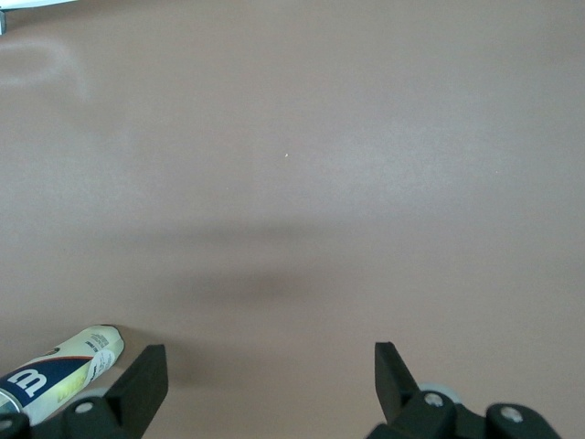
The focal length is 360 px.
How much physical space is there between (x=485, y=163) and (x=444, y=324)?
0.821 ft

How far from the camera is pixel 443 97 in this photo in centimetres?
51.9

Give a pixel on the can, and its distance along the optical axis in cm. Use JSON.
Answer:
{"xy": [55, 377], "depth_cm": 43.6}

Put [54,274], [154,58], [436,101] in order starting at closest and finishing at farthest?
[436,101], [154,58], [54,274]

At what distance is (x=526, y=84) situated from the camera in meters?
0.51

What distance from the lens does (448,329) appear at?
54.0 centimetres

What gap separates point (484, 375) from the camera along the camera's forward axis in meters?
0.54

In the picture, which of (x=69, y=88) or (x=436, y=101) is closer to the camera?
(x=436, y=101)

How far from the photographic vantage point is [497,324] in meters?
0.53

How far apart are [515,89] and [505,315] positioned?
1.100ft

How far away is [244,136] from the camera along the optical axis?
1.810 ft

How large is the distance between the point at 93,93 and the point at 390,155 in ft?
1.59

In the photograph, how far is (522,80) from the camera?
1.659 ft

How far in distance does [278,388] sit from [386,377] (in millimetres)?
492

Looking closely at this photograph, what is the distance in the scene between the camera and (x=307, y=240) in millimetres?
552

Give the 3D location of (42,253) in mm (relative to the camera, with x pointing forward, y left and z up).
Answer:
(598, 430, -56)

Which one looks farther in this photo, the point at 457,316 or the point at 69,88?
the point at 69,88

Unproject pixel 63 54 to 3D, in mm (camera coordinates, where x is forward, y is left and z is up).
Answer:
(572, 377, 272)
